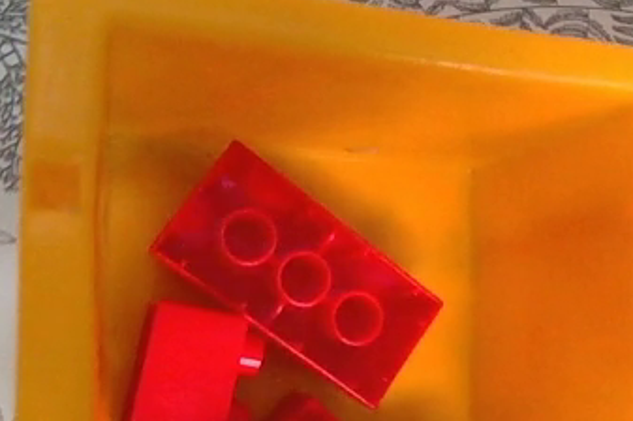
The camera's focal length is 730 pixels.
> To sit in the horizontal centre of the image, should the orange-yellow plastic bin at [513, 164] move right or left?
left
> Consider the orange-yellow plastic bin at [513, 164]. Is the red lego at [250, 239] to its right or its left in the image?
left
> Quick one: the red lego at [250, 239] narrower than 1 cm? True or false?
False
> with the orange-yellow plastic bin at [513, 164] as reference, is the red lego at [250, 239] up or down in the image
down
